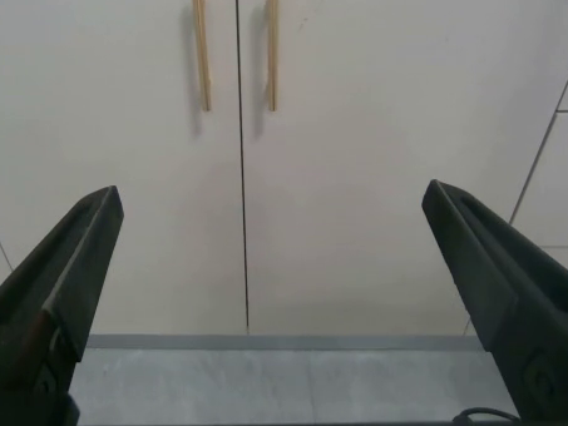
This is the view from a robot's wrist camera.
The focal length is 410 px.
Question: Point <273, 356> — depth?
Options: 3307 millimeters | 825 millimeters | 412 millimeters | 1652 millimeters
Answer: 825 millimeters

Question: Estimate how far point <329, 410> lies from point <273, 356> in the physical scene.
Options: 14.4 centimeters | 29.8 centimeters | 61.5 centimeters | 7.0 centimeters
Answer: 14.4 centimeters

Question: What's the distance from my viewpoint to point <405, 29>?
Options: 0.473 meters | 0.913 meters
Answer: 0.473 meters

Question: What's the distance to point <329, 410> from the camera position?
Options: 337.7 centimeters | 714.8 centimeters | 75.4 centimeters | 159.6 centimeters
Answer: 75.4 centimeters

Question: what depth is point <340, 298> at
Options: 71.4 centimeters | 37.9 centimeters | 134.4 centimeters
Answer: 71.4 centimeters

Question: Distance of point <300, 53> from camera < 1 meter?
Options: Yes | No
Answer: Yes

